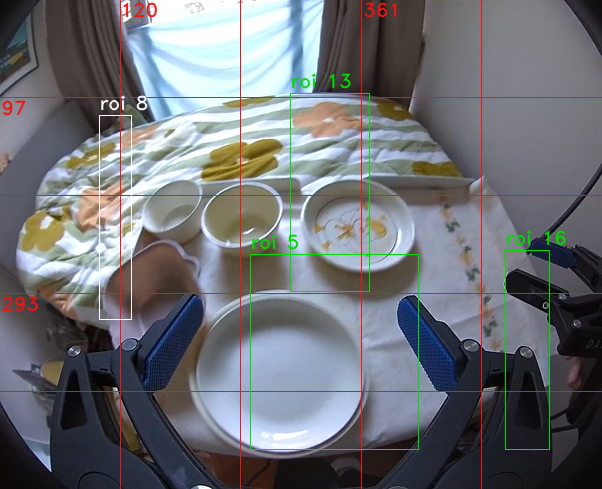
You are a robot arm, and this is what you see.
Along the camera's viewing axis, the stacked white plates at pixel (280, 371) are 211 mm out.
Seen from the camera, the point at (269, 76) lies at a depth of 1151 mm.
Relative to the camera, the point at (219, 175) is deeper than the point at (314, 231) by 347 mm.
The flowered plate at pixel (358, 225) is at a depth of 349 mm.
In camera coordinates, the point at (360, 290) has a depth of 286 mm.
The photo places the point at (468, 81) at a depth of 614 mm.
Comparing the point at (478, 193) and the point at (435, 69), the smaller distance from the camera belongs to the point at (478, 193).
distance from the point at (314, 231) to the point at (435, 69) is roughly 1125 mm
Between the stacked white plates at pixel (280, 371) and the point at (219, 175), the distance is 623 mm.
